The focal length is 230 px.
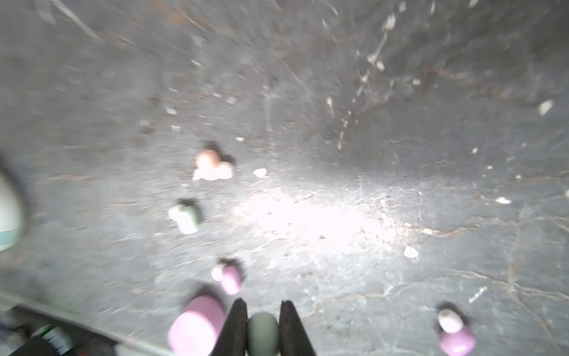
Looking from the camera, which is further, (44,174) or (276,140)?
(44,174)

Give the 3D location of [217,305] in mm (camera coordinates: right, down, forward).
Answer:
(-62, 109, 208)

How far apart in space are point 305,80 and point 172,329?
0.732ft

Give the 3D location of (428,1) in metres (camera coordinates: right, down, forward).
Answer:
(0.073, -0.085, 0.127)

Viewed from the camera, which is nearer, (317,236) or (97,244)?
(317,236)

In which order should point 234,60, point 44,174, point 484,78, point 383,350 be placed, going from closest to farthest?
point 484,78 → point 234,60 → point 383,350 → point 44,174

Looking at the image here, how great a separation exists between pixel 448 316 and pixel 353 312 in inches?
2.33

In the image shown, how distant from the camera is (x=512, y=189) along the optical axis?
0.140m

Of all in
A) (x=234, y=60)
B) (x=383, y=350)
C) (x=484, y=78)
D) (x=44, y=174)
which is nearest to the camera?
(x=484, y=78)

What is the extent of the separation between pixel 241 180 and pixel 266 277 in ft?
0.263

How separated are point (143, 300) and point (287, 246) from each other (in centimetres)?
18.2

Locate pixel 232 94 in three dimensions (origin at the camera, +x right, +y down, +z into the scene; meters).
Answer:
(-0.037, -0.055, 0.161)

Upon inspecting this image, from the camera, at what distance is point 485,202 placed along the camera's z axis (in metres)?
0.145

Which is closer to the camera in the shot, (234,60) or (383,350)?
(234,60)

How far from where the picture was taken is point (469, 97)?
134 mm

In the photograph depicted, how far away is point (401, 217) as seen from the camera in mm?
157

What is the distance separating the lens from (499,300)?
0.157 meters

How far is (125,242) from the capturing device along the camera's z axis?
0.224m

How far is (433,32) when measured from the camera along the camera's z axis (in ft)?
0.425

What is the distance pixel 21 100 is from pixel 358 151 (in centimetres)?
32.0

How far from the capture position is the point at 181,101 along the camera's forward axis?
0.171 m

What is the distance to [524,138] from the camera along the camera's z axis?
0.133 m

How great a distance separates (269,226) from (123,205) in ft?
0.483
